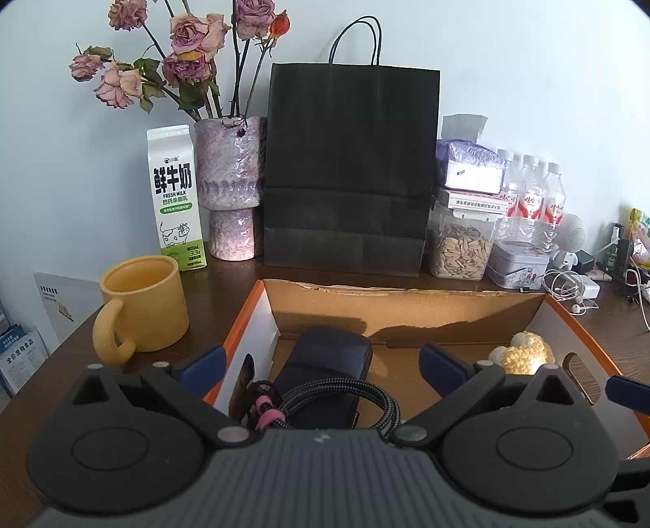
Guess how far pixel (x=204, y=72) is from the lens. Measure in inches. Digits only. 12.9
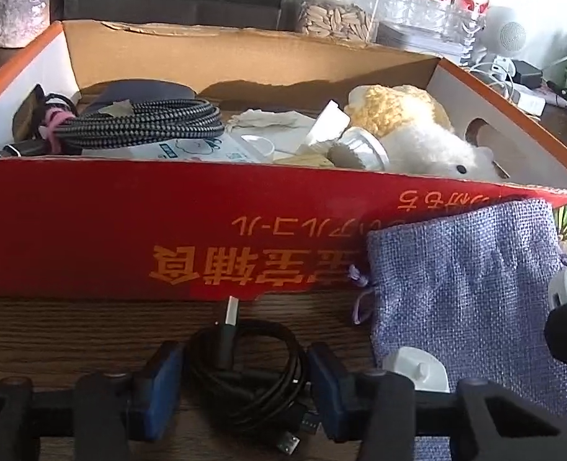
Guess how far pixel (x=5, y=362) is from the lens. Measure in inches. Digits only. 6.0
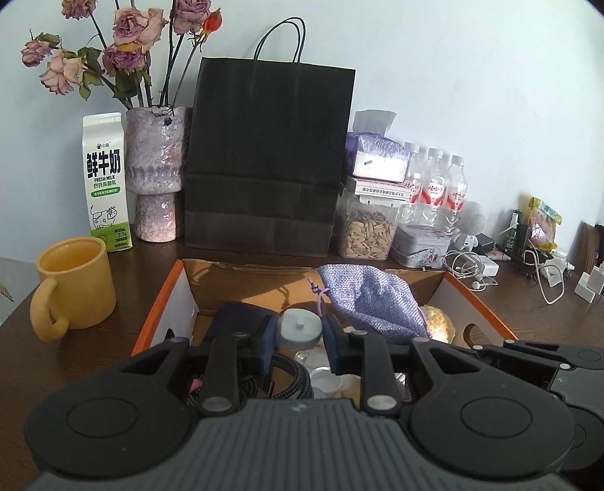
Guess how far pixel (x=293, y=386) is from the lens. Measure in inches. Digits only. 7.0
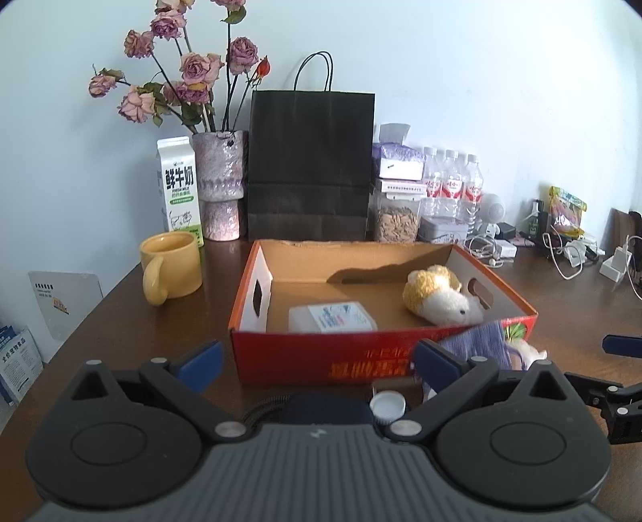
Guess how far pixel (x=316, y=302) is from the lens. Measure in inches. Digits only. 17.0
